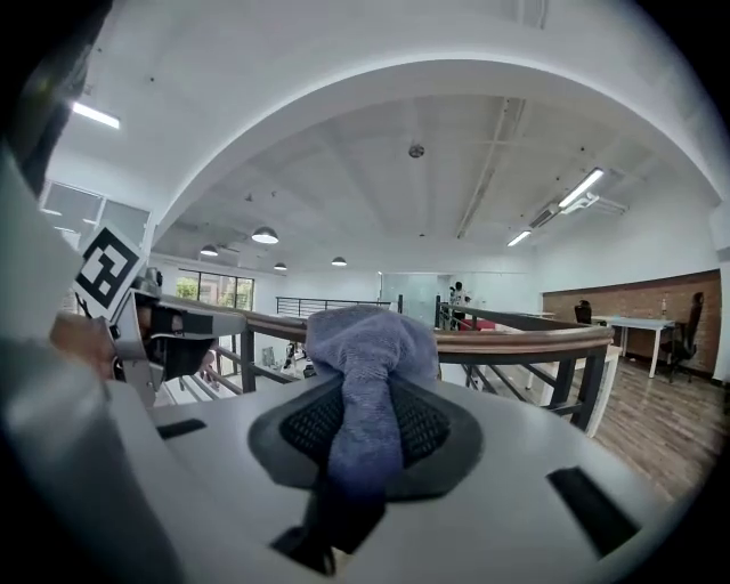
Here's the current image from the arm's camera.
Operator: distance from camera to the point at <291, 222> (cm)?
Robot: 546.1cm
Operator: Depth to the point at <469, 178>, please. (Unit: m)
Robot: 2.971m
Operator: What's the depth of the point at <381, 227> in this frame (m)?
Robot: 6.017m
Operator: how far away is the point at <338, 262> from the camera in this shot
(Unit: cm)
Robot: 574.3cm
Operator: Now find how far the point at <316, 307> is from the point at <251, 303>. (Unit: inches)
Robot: 127.5in
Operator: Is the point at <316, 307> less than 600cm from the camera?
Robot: No
